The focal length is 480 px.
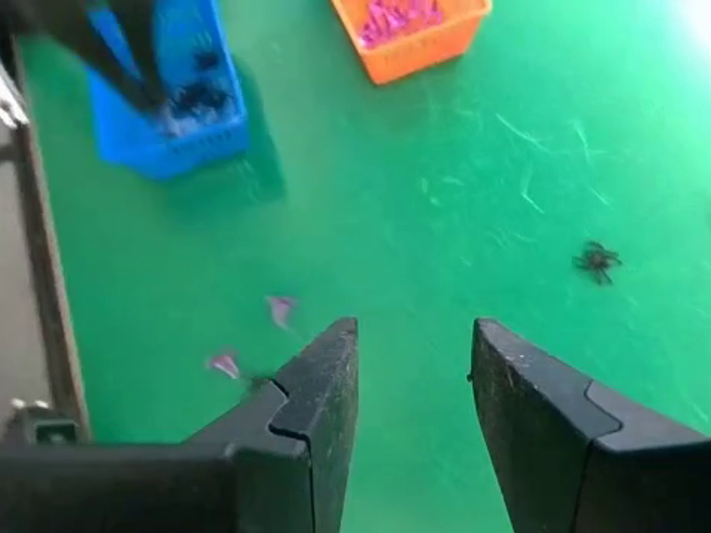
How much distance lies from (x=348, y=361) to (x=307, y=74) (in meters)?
0.41

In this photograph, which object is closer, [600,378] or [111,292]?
[600,378]

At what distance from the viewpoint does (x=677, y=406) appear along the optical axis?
1.043 feet

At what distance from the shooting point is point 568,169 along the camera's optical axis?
38.2 cm

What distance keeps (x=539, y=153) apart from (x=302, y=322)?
23.5cm

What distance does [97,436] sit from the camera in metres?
0.36

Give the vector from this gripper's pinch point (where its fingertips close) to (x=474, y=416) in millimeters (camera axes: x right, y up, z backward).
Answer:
(67, -86, -223)

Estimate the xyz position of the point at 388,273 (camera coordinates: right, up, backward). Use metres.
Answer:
(0.026, -0.005, -0.372)

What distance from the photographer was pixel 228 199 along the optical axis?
40.9cm

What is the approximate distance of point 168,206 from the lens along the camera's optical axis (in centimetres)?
41.4

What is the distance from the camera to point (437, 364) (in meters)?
0.35

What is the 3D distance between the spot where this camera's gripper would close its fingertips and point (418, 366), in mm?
246

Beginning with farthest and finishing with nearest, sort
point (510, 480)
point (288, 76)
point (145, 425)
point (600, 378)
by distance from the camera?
point (288, 76), point (145, 425), point (600, 378), point (510, 480)

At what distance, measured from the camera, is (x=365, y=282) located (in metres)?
0.37

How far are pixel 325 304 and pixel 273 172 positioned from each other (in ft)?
0.41

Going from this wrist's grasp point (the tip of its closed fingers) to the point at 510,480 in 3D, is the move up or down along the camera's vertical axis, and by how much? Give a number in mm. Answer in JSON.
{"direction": "down", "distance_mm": 19}

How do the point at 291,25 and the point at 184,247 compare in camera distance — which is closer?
the point at 184,247

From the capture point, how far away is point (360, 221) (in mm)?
389

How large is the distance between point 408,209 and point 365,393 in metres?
0.15

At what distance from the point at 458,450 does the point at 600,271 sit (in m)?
0.17

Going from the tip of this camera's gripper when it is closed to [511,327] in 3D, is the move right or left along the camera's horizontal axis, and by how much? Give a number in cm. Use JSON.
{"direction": "right", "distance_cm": 9.8}

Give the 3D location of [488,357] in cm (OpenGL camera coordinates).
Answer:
(2.5, -1.7, -9.1)

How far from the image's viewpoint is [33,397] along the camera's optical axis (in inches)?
14.79

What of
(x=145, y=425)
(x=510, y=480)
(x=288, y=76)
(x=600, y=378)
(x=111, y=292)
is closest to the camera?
(x=510, y=480)

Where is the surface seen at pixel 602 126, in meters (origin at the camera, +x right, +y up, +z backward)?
(0.206, 0.117, -0.391)

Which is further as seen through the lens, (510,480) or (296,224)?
(296,224)

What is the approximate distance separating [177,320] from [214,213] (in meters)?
0.09
